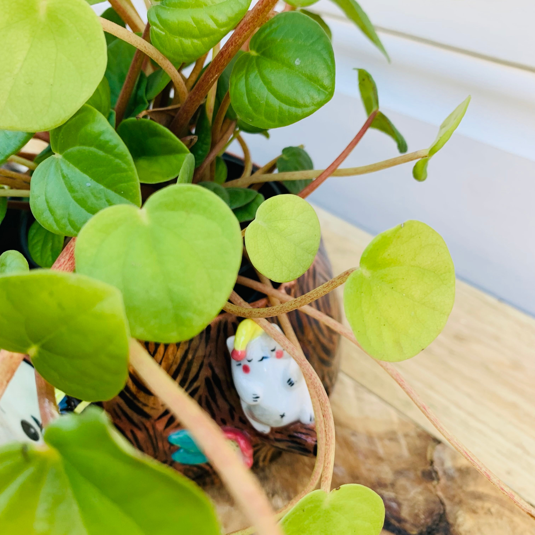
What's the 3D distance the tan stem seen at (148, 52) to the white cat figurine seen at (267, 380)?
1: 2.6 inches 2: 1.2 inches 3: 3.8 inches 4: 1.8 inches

3

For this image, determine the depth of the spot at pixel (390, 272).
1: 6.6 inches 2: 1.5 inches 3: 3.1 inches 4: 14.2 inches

1

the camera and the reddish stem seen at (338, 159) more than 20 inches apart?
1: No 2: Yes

1

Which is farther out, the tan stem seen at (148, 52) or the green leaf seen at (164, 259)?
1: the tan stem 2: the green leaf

1

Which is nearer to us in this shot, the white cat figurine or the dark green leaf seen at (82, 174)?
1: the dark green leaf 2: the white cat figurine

1

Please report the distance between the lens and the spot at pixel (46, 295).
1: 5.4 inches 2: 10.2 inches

1

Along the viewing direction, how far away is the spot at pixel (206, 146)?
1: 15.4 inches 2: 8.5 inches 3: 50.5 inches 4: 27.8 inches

2

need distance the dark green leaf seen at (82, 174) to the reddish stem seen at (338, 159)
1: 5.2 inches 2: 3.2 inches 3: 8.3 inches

2

